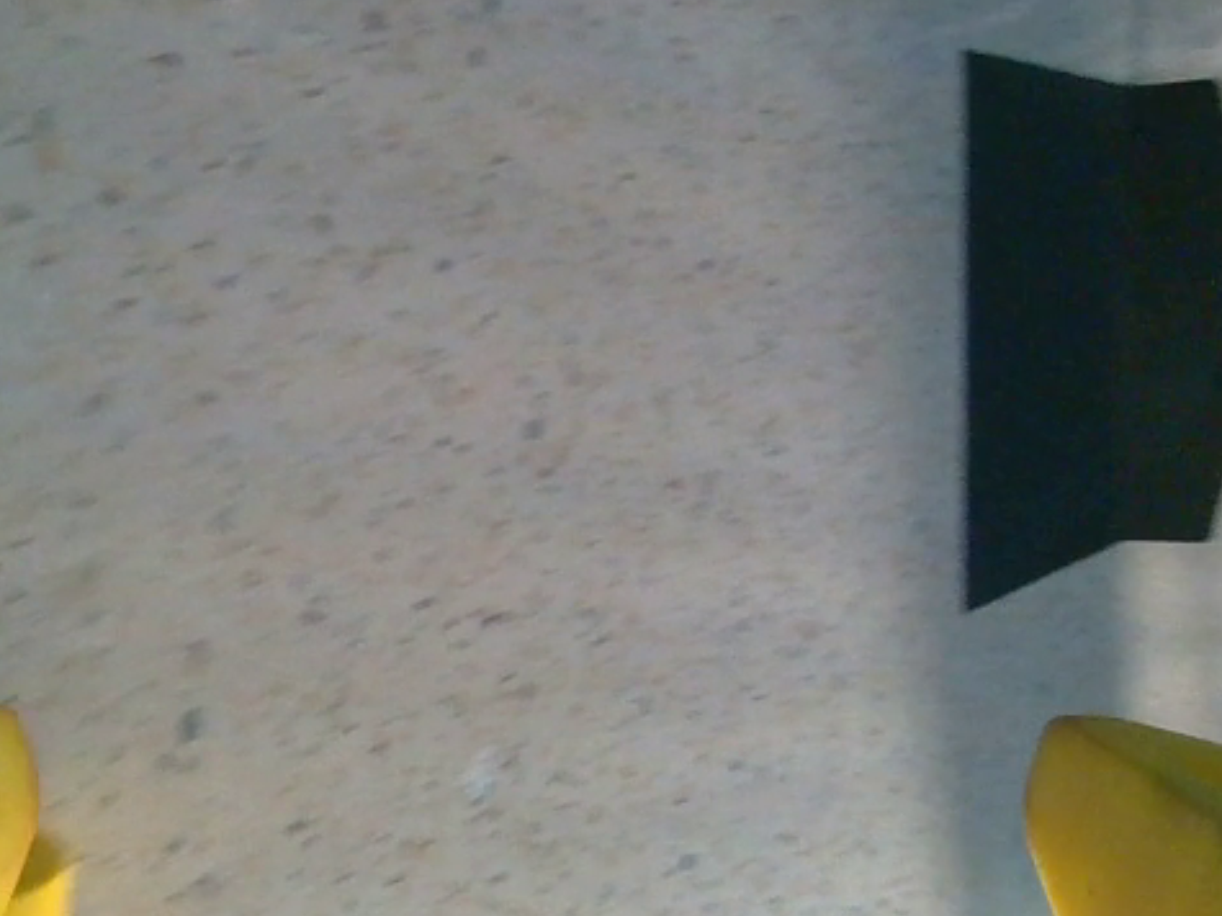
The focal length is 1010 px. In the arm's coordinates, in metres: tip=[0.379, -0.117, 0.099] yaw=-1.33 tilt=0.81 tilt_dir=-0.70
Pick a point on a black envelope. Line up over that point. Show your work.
Black envelope: at (1120, 304)
Spot straight below the gripper: (177, 598)
Gap right in the picture ≈ 0.358 m
Gap up in the picture ≈ 0.059 m
Picture right, in the arm's axes = (cos(yaw), sin(yaw)) = (cos(-1.33), sin(-1.33)) = (0.238, -0.971)
Picture up, in the arm's axes = (-sin(yaw), cos(yaw)) = (0.971, 0.238)
Move = gap right × picture right + gap up × picture up = 0.358 × (0.238, -0.971) + 0.059 × (0.971, 0.238) = (0.142, -0.334) m
Goal = tip + move = (0.379, -0.117) + (0.142, -0.334) = (0.521, -0.451) m
Length of the move = √(0.142² + (-0.334)²) = 0.363 m
Lined up before moving (within 0.02 m)? 0.363 ≥ 0.02, so no
